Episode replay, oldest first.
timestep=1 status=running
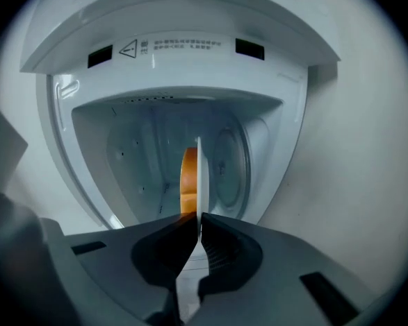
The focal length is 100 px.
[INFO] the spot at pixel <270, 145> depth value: 99mm
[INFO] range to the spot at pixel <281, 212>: 128mm
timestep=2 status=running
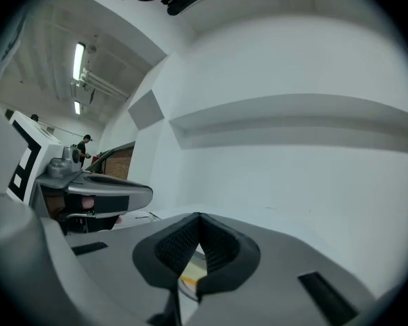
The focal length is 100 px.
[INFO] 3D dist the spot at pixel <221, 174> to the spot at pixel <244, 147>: 186mm
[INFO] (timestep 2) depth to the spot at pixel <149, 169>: 584mm
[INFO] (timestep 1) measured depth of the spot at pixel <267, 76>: 58mm
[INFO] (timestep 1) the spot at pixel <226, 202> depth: 231mm
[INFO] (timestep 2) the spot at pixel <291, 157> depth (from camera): 383mm
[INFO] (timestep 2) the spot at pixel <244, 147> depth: 510mm
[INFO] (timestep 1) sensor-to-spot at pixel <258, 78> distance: 59mm
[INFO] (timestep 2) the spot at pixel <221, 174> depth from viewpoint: 548mm
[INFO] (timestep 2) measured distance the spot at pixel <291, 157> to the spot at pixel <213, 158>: 398mm
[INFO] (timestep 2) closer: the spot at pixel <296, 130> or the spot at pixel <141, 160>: The spot at pixel <296, 130>
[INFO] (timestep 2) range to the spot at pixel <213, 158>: 594mm
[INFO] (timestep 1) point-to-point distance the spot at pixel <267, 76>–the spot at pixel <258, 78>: 8mm
